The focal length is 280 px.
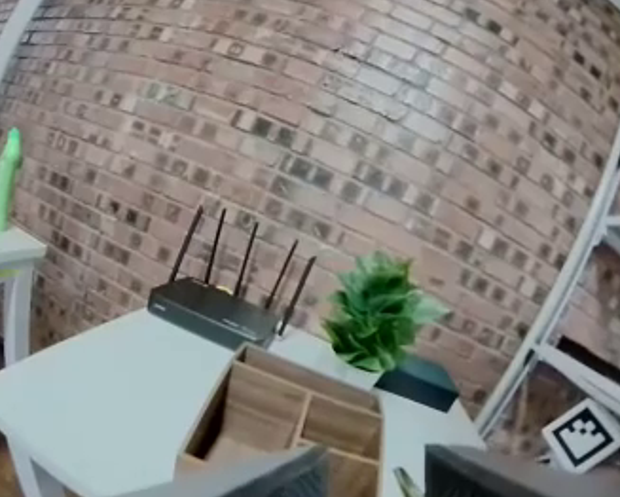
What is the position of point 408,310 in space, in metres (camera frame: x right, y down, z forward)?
(0.154, 0.094, 0.422)

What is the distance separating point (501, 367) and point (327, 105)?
0.89 meters

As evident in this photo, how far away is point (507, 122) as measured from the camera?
666 millimetres

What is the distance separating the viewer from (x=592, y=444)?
0.491 feet

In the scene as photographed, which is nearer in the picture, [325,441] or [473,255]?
[325,441]

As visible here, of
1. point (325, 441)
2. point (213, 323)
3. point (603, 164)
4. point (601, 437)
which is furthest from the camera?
point (603, 164)

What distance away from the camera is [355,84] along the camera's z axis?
2.363 feet

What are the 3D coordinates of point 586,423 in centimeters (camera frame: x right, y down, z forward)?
(27.6, 16.6, 16.9)

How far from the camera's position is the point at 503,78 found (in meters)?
0.66

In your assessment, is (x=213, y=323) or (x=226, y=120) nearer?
(x=213, y=323)

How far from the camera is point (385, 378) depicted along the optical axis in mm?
575

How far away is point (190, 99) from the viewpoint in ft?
2.55

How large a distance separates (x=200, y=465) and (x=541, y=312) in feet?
2.79

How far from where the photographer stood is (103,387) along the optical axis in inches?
11.94

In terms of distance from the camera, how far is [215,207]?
2.537ft

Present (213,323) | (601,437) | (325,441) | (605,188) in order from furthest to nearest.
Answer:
1. (605,188)
2. (213,323)
3. (325,441)
4. (601,437)

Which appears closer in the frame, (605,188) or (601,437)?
(601,437)

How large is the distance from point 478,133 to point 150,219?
92.2 centimetres

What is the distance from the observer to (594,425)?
16.1cm

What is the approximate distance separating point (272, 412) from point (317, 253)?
19.11 inches

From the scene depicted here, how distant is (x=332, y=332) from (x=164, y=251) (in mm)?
573

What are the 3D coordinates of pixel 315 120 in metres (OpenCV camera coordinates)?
(0.008, -0.331, 0.736)

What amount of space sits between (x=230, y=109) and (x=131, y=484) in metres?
0.81
